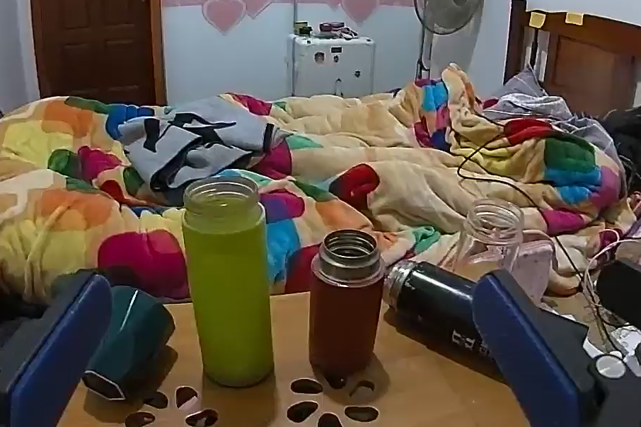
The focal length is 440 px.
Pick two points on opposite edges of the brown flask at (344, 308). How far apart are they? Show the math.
Actual span ≈ 5.9 cm
Endpoints: (309, 305), (380, 313)
Apparent span = sqrt((380 - 309)^2 + (313 - 305)^2) = 71 px
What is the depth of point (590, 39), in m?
1.254
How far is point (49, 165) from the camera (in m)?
0.919
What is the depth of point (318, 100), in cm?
137.5
